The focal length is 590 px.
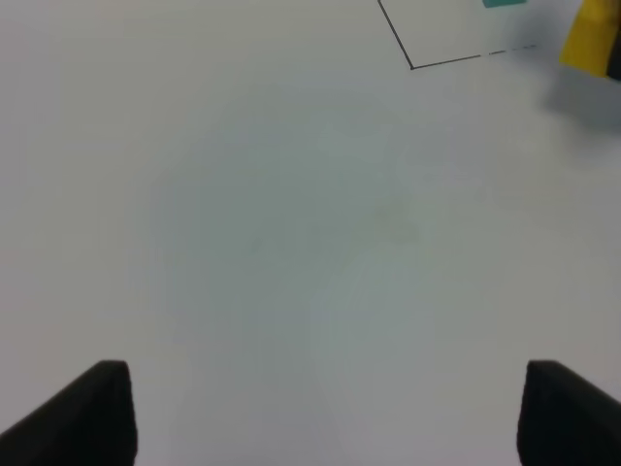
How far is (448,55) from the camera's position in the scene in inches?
22.03

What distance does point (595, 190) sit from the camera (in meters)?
0.449

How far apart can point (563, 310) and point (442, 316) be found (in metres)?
0.078

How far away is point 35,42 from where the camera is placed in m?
0.576

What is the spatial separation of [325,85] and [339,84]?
12 millimetres

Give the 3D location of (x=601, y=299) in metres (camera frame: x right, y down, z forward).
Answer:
(0.186, 0.041, 0.388)

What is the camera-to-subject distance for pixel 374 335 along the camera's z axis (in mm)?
371

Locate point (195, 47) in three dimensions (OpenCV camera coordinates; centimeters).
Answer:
(-11.6, -18.2, 57.0)

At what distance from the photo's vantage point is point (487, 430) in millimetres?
331

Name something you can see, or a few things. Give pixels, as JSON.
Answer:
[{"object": "template", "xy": [505, 3]}, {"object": "yellow cube", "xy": [587, 40]}]

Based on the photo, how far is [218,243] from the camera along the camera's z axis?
0.419 metres

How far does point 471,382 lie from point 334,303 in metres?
0.097

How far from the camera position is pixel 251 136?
1.604 feet

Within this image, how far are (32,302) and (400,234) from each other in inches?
9.93

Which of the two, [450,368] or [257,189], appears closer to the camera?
[450,368]

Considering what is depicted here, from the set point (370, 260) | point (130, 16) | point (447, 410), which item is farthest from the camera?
point (130, 16)

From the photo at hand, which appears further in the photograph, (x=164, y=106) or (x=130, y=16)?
(x=130, y=16)

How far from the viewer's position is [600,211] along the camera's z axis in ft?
1.431
